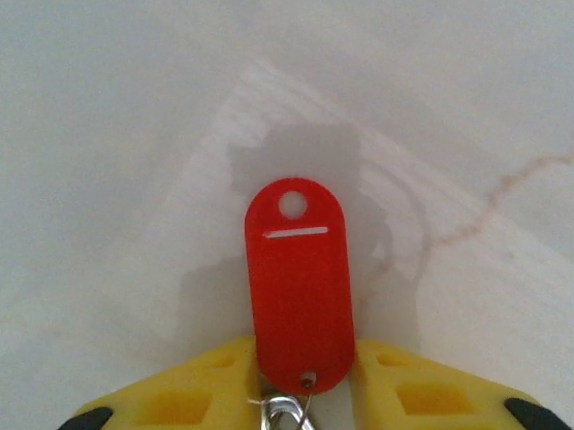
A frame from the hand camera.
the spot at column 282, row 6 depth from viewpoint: 84 millimetres
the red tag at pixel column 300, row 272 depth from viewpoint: 83 millimetres
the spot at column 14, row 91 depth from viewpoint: 87 millimetres
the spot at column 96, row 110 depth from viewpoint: 87 millimetres
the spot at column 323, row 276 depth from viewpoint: 83 millimetres
